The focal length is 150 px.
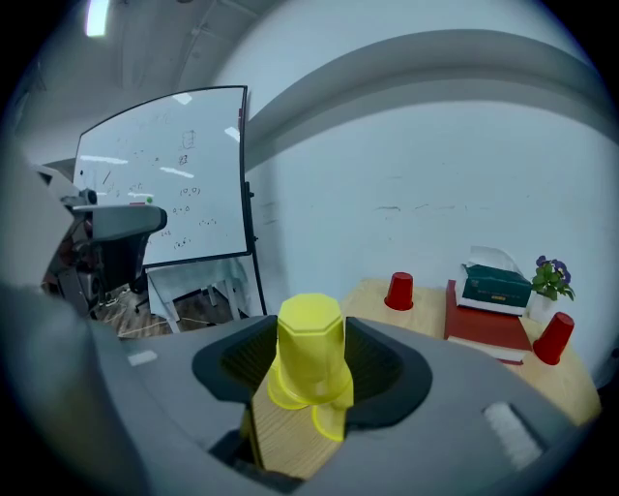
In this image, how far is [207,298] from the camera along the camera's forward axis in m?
1.682

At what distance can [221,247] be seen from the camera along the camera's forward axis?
1.915ft

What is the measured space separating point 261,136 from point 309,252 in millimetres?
724

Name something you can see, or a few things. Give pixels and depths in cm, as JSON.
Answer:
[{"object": "upside-down yellow cup", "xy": [309, 340], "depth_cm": 8.0}]

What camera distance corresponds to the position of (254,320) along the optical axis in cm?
8.4

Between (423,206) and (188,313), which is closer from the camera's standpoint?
(423,206)

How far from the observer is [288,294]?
820 millimetres

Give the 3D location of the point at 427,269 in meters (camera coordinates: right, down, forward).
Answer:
(0.357, 0.075, 0.382)

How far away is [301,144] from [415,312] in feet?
2.448

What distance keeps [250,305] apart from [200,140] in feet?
3.996

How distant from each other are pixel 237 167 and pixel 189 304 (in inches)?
77.83

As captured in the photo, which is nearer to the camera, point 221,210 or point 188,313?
point 221,210

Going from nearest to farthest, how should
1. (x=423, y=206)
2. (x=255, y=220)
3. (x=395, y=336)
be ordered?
(x=395, y=336), (x=423, y=206), (x=255, y=220)

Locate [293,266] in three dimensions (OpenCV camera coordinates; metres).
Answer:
(-0.100, 0.111, 0.752)

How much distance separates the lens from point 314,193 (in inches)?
23.40

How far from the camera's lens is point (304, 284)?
0.726 m

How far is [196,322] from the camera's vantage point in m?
1.239

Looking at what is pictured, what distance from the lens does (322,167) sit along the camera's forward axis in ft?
1.805
